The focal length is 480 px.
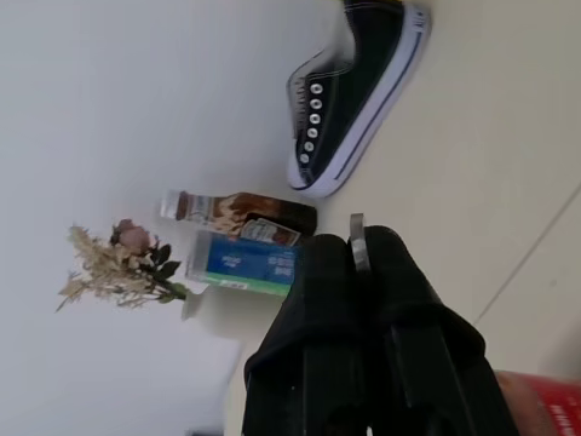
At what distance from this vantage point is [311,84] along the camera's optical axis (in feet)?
1.69

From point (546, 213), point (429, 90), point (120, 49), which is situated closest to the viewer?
point (546, 213)

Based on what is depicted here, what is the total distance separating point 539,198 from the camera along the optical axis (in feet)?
0.84

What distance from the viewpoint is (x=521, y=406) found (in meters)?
0.16

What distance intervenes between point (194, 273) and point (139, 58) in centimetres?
27.5

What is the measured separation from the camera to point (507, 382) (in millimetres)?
166

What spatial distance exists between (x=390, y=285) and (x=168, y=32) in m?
0.58

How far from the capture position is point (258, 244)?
1.931 feet

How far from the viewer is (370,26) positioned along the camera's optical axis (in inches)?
16.92

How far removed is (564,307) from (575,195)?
0.181ft

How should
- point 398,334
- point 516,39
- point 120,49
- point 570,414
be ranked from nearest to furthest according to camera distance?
point 398,334 → point 570,414 → point 516,39 → point 120,49

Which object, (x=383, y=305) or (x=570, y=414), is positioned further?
(x=570, y=414)

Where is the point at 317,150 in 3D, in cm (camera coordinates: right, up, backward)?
(3.2, 7.7, -55.1)

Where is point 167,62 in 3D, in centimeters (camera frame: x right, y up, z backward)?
(-15.3, 19.5, -60.0)

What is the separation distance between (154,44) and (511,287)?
50.2 centimetres

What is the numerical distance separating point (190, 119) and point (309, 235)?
0.735ft

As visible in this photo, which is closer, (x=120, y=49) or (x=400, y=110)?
(x=400, y=110)

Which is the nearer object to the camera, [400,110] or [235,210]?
[400,110]

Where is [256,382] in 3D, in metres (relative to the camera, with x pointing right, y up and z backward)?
(-0.005, -0.022, -0.064)

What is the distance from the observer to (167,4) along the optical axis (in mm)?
558

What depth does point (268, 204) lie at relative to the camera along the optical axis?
623 mm

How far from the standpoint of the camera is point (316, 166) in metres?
0.56
